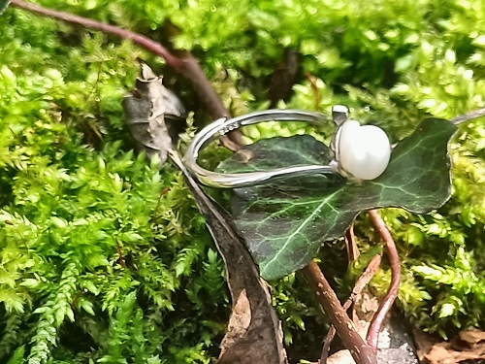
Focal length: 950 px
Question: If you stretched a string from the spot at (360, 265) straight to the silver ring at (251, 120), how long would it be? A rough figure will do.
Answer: The vector from the spot at (360, 265) to the silver ring at (251, 120) has a length of 1 in.

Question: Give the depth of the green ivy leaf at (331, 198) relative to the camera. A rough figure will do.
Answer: From the lens, the green ivy leaf at (331, 198) is about 5 in away.

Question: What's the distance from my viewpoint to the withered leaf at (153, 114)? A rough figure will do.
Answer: Along the camera's viewing axis, the withered leaf at (153, 114) is 5 in out.

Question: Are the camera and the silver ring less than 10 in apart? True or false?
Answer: true

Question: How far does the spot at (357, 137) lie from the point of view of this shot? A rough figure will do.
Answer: The camera sees the spot at (357, 137) at a depth of 5 in.

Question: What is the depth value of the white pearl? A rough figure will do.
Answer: By my estimate, the white pearl is 5 in from the camera.

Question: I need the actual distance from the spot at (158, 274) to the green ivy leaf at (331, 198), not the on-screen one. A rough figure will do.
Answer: Measured point to point, the spot at (158, 274) and the green ivy leaf at (331, 198) are 1 in apart.

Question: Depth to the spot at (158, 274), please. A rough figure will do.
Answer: Looking through the camera, the spot at (158, 274) is about 5 in away.

